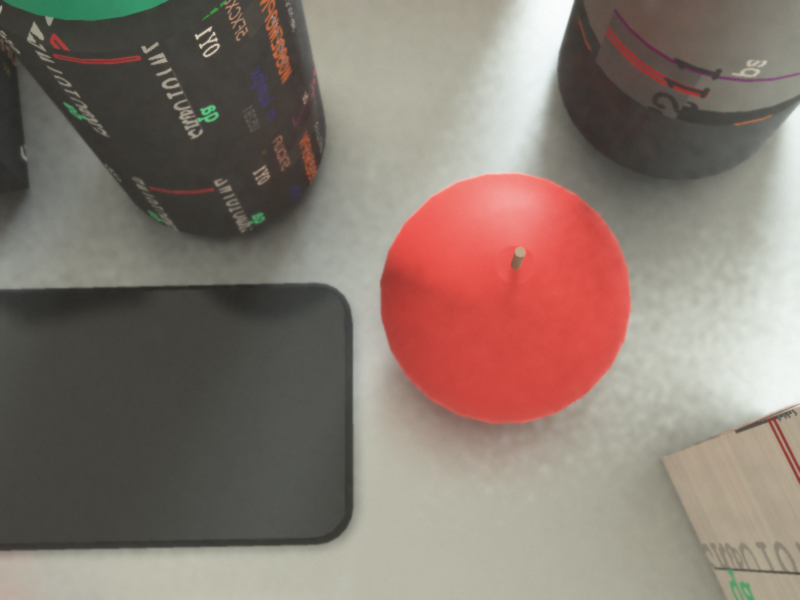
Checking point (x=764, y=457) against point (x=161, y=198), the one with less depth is point (x=764, y=457).
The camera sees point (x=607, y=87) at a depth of 270 mm.
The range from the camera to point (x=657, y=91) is 254 mm.
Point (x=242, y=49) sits 204 mm from the camera.
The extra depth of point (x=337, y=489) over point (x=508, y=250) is 40 mm.
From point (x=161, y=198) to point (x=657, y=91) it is 140 mm.
